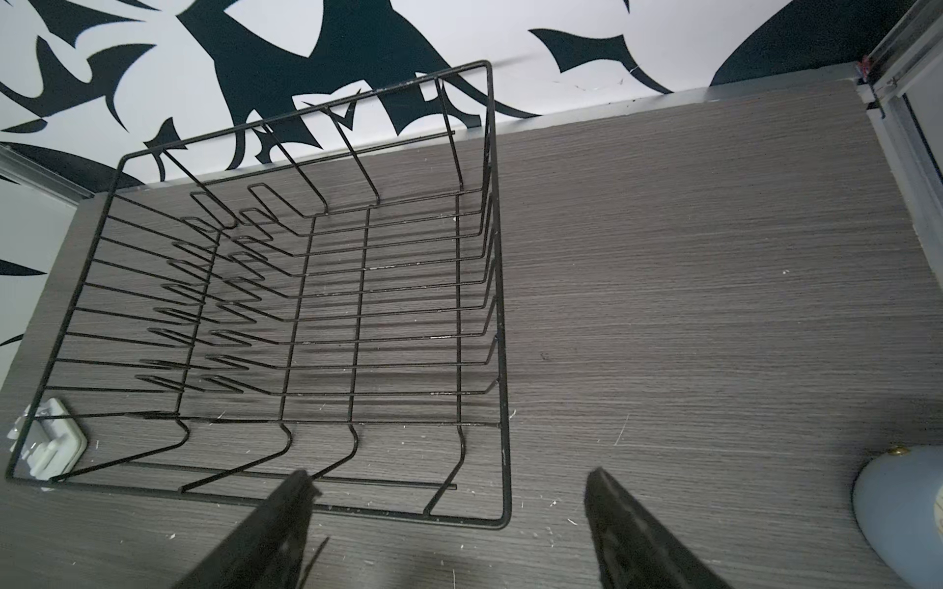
How far does the TCP still need to travel forward to reach the level of the rack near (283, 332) in cm? Round it.
Answer:
28 cm
Compute the lateral displacement of the rack from the center of the fingertips. Use cm. Round it.
Answer:
20 cm to the left
